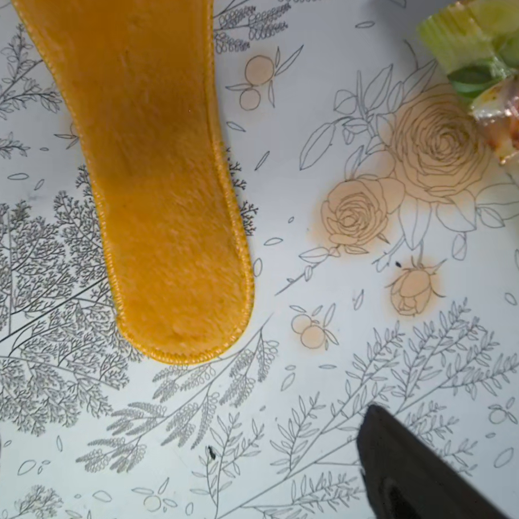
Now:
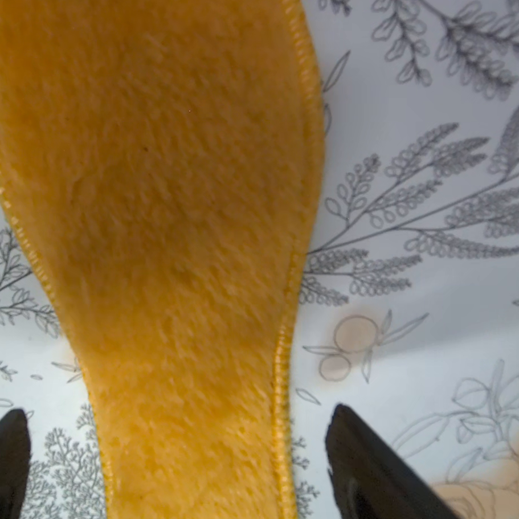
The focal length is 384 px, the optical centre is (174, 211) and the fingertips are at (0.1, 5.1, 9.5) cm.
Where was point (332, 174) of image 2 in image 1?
out of view
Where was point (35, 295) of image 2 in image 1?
[39, 82]
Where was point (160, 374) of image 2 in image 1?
[126, 93]
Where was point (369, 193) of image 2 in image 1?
out of view
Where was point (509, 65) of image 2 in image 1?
out of view
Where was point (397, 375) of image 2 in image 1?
[293, 97]
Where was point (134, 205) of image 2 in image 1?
out of view
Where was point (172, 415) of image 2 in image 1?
[137, 127]
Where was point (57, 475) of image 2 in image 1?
[65, 234]
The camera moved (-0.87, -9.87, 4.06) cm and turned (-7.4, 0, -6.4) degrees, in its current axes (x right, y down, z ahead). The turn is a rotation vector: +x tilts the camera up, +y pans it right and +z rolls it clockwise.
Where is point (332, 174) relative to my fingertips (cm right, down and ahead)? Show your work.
Same point in image 1: out of view, so can't triangulate
Depth ≈ 9.4 cm
Right of the camera = (x − centre x) × depth ÷ focal length = (332 − 174) × 9.4 ÷ 384 = 3.9 cm
Down from the camera = (y − centre y) × depth ÷ focal length = (174 − 211) × 9.4 ÷ 384 = -0.9 cm
From the fingertips = (right, down, depth) − fingertips = (3.9, -0.9, 9.4) − (0.1, 5.1, 9.5) = (3.8, -6.0, -0.1) cm
Between the fingers? no
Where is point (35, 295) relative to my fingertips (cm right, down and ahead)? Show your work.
Same point in image 1: (39, 82)
Lens distortion: small
Without the rotation = (39, 82) rotated by (7.4, 0, 6.4) degrees = (50, 9)
Parallax in y = 9 − 295 = -286 px
Pixels from centre = 9 − 211 = -202 px
Depth = (focal length × move down − pixels from centre × move ahead) ÷ parallax = (384 × (-9.87) − (-202) × 4.06) ÷ (-286) = (-3790.08 − (-820.12)) ÷ (-286) = -2969.96 ÷ (-286) = 10.4 cm
Right of the camera ≈ -3.8 cm
Down from the camera ≈ 2.1 cm
From the fingertips = (right, down, depth) − fingertips = (-3.8, 2.1, 10.4) − (0.1, 5.1, 9.5) = (-3.9, -3.0, 0.9) cm
Between the fingers? no
